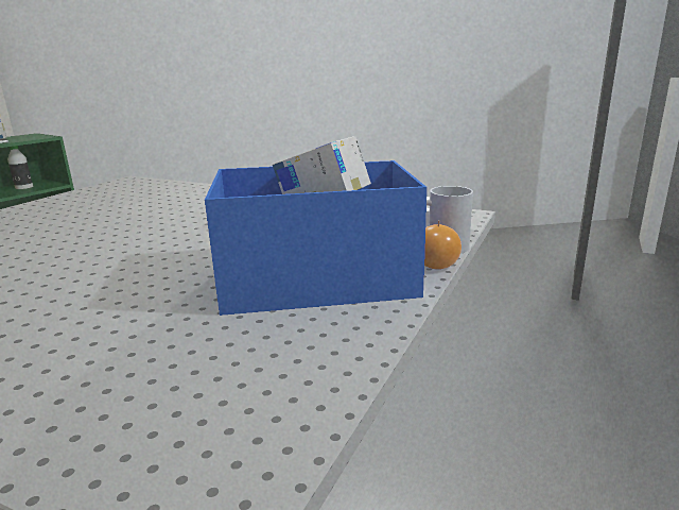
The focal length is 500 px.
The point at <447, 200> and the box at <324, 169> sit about 0.259 m from each other.
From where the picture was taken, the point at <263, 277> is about 0.712 m away.
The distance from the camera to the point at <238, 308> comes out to 0.724 m.
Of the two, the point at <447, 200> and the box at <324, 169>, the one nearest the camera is the box at <324, 169>.
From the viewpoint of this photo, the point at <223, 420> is 0.513 m away.
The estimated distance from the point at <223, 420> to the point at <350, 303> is 0.284 m.
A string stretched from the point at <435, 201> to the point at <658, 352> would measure 1.864 m.
